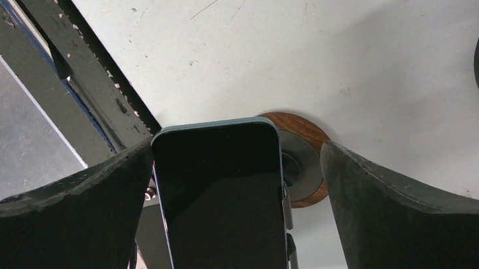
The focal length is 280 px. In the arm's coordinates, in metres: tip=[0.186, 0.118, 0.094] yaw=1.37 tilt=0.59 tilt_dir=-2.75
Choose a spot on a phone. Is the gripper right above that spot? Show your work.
Phone: pixel (217, 168)
Going straight down, the gripper lands at: (235, 145)
Offset right in the image ≈ -0.008 m
Offset up in the image ≈ -0.012 m
Image right, in the arm's axes = (cos(yaw), sin(yaw)) = (cos(1.37), sin(1.37)) = (0.199, 0.980)
Image up, in the arm's axes = (-sin(yaw), cos(yaw)) = (-0.980, 0.199)
Move = offset right × image right + offset up × image up = -0.008 × (0.199, 0.980) + (-0.012) × (-0.980, 0.199) = (0.010, -0.010) m
Target = tip + move = (0.186, 0.118) + (0.010, -0.010) = (0.196, 0.108) m
Length of the move = √(0.010² + (-0.010)²) = 0.014 m
Lined up (within 0.02 m)? 0.014 < 0.02, so yes
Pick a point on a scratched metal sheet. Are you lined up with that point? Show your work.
Scratched metal sheet: pixel (16, 155)
Going straight down, the gripper lands at: (235, 145)
Offset right in the image ≈ -0.363 m
Offset up in the image ≈ -0.132 m
Image right, in the arm's axes = (cos(yaw), sin(yaw)) = (cos(1.37), sin(1.37)) = (0.199, 0.980)
Image up, in the arm's axes = (-sin(yaw), cos(yaw)) = (-0.980, 0.199)
Move = offset right × image right + offset up × image up = -0.363 × (0.199, 0.980) + (-0.132) × (-0.980, 0.199) = (0.057, -0.382) m
Target = tip + move = (0.186, 0.118) + (0.057, -0.382) = (0.243, -0.264) m
Length of the move = √(0.057² + (-0.382)²) = 0.386 m
Lined up (within 0.02 m)? 0.386 ≥ 0.02, so no
